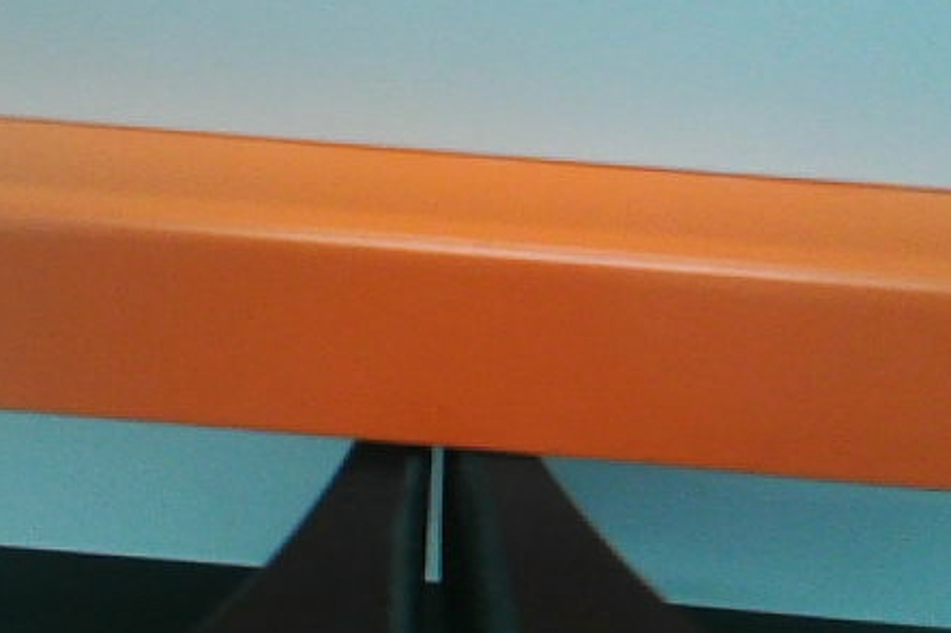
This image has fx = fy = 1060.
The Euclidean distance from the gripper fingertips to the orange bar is 50 millimetres.
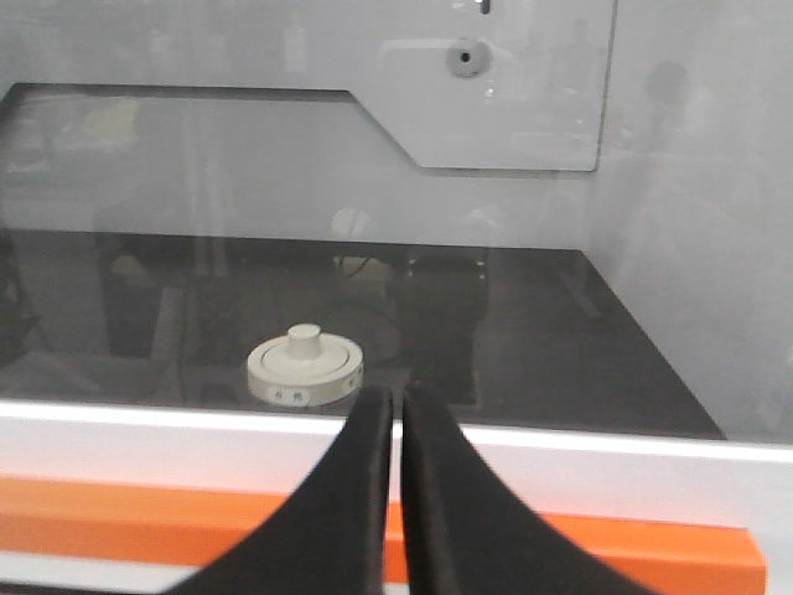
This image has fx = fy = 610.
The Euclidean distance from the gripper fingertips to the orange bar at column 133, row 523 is 204 millimetres.
